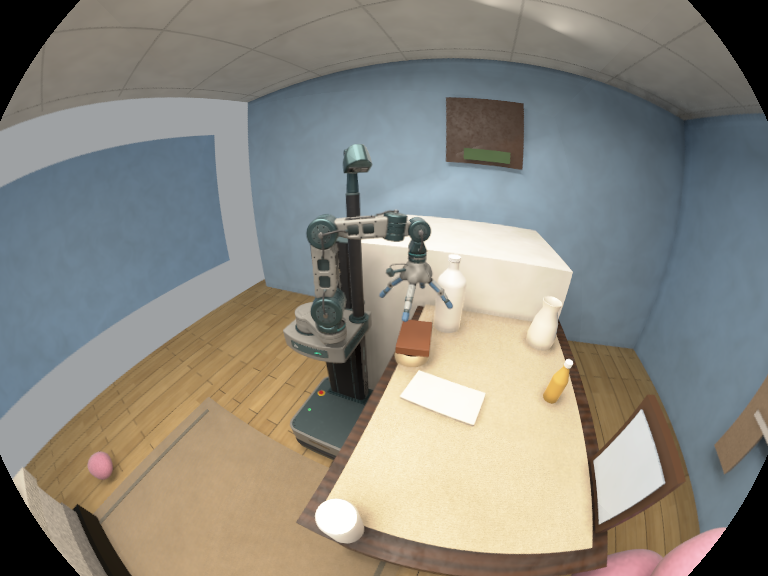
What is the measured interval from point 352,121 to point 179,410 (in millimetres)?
3091

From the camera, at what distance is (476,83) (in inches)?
62.74

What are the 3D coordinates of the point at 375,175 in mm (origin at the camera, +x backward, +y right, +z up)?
(-2306, -83, 1103)

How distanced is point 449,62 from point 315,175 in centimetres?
182.1

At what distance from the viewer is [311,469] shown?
1.206 m

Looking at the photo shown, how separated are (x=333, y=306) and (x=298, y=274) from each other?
2595 mm

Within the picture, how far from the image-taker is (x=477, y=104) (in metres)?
1.633

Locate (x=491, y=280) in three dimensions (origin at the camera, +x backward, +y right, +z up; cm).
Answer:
(-110.4, 50.1, 3.5)

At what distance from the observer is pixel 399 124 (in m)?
2.004

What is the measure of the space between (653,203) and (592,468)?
2592 millimetres

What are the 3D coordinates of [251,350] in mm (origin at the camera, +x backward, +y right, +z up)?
(-2222, -1319, -622)

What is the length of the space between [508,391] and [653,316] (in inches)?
107.23

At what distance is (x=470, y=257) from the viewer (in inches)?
43.18

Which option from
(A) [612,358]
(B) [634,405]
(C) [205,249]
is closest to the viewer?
(B) [634,405]

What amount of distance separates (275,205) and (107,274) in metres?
3.083

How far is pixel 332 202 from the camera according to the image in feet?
8.498

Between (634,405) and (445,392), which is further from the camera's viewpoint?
(634,405)

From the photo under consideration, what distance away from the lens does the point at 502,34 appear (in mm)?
985

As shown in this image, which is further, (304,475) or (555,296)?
(304,475)

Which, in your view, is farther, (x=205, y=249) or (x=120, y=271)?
(x=205, y=249)

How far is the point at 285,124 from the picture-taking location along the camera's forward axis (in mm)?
2351

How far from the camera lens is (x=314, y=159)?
243.8 centimetres

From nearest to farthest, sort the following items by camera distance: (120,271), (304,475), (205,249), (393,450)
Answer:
(393,450) → (304,475) → (120,271) → (205,249)
